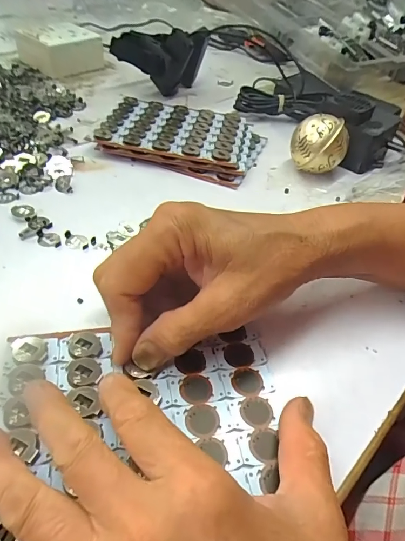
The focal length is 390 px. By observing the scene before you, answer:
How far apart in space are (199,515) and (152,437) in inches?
1.42

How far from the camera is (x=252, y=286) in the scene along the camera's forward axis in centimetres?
19.8

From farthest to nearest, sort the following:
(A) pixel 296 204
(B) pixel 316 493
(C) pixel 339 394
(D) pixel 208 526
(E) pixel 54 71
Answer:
(E) pixel 54 71 → (A) pixel 296 204 → (C) pixel 339 394 → (B) pixel 316 493 → (D) pixel 208 526

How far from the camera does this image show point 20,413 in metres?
0.20

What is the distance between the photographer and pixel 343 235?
0.718 ft

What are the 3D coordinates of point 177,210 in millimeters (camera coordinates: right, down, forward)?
(-13, -30, 199)

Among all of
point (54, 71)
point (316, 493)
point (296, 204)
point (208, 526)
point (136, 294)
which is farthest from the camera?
point (54, 71)

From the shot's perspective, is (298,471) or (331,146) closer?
(298,471)

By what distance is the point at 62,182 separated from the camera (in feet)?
1.15

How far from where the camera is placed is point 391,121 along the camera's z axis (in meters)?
0.41

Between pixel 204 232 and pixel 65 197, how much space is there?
7.64 inches

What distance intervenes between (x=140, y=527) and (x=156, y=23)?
763 mm

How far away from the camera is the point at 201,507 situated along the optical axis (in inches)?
5.18

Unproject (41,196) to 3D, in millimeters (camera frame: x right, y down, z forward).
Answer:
(-139, -64, 338)

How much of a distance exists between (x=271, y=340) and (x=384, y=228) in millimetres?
96

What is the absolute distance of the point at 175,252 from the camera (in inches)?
7.84

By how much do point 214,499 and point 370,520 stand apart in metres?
0.15

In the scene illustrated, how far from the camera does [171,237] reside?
0.20m

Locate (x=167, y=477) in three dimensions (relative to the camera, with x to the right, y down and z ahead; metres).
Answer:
(-0.013, 0.075, 0.141)

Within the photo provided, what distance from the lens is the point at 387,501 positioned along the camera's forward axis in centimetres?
23.3

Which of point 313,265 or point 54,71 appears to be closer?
point 313,265

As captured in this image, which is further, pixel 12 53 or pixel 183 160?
pixel 12 53

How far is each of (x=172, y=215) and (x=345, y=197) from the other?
0.801 ft
